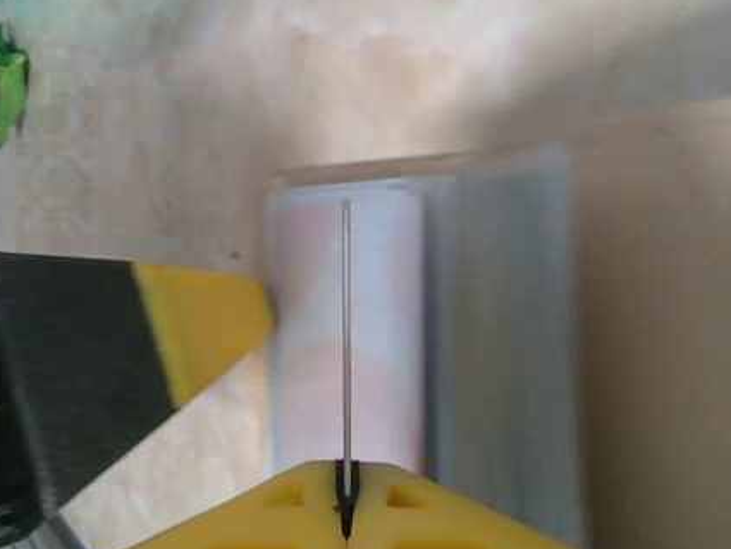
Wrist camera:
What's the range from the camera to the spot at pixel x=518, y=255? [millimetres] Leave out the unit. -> 119
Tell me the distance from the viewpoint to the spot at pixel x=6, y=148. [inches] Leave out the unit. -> 20
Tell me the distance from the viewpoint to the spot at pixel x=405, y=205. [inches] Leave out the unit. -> 6
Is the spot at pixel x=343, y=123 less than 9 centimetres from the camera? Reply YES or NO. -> NO
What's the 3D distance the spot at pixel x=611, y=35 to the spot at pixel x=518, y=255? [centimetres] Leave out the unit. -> 4
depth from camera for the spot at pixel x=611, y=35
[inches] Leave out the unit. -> 5
